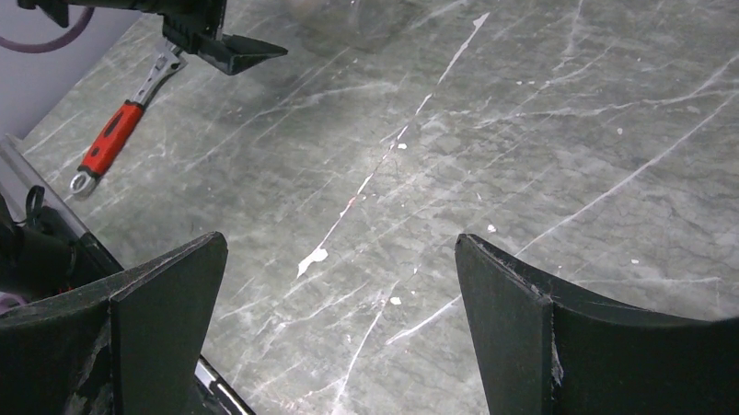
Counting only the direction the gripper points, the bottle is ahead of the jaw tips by 35.0cm.
